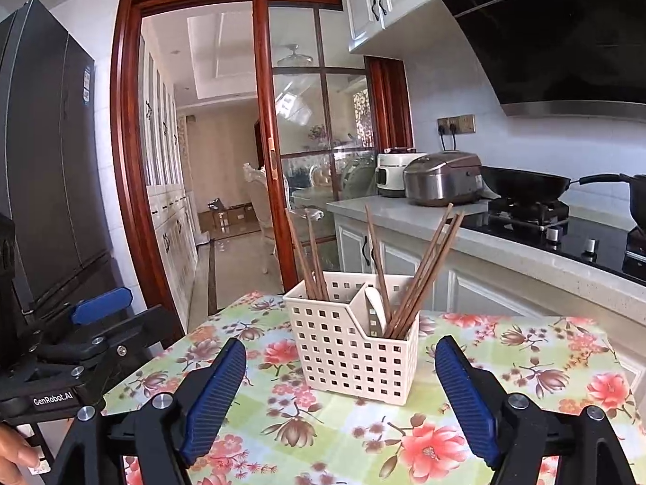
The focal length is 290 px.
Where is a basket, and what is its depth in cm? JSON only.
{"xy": [342, 359], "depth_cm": 34.0}
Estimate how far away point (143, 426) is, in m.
0.063
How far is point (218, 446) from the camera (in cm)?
29.0
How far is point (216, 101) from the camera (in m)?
4.034
